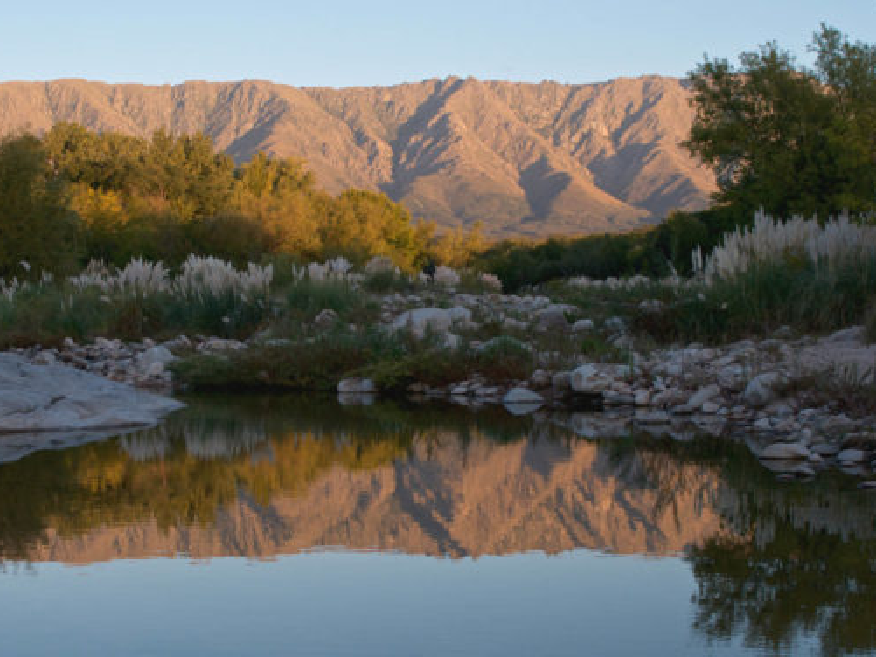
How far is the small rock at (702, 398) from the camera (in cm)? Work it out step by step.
Edges: (685, 406), (720, 388)
Real size ~ 36.5 cm
Size in pixels = sqrt((720 - 685)**2 + (406 - 388)**2) = 39 px
Focal length ~ 1020 px
Depth = focal length * real size / size in pixels = 1020 * 36.5 / 39 = 954.6 cm
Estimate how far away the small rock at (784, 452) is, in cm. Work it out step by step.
Edges: (758, 452), (810, 452)
Real size ~ 36.6 cm
Size in pixels = 810 - 758 = 52 px
Depth = focal length * real size / size in pixels = 1020 * 36.6 / 52 = 717.9 cm
